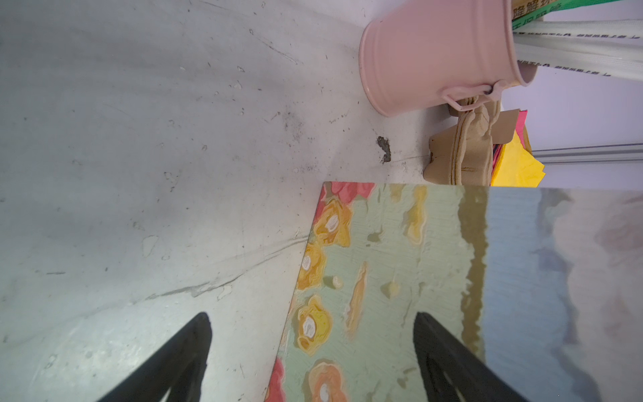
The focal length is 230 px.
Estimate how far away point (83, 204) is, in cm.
11.1
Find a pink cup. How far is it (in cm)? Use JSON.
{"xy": [436, 52], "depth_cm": 16.9}
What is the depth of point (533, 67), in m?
0.18
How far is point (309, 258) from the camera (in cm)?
19.1
